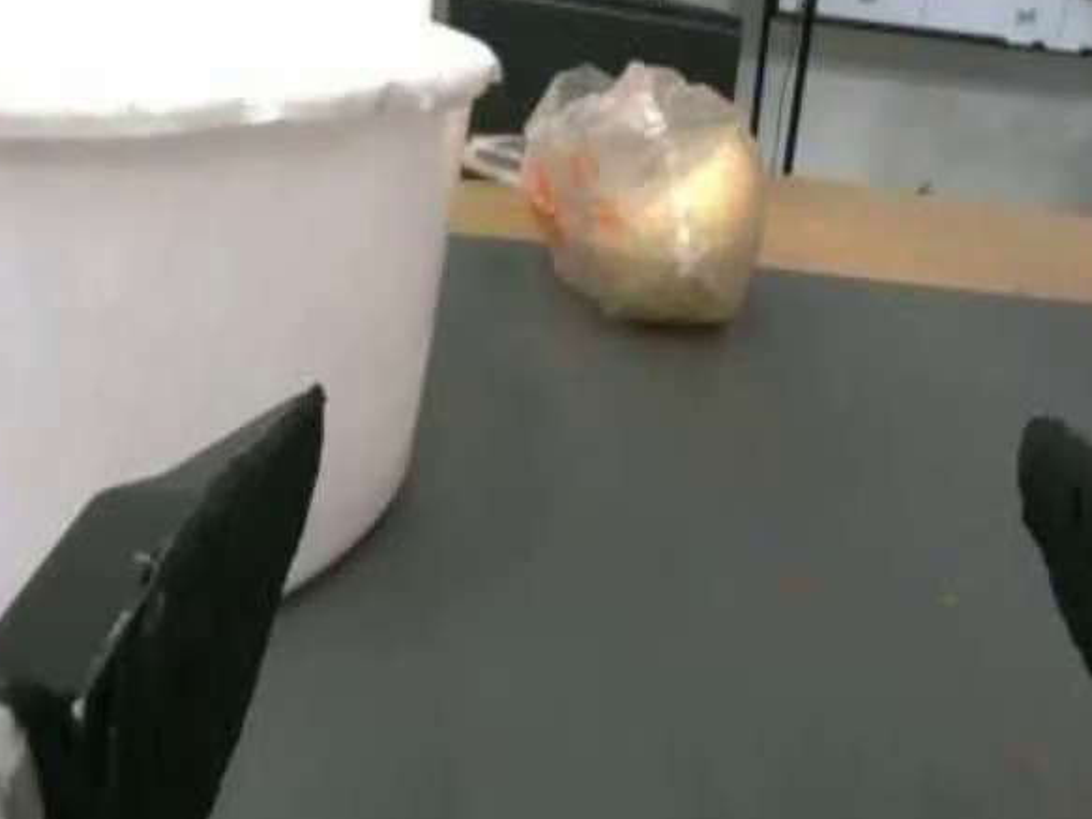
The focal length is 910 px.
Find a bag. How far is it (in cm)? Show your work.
Pixel: (639, 163)
Opposite edges: (527, 193), (763, 193)
Size in pixels = 763 - 527 = 236 px
Real size: about 10.2 cm
Depth = focal length * real size / size in pixels = 910 * 10.2 / 236 = 39.3 cm
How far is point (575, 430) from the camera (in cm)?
29.7
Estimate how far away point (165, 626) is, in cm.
8.8
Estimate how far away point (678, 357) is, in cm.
35.7
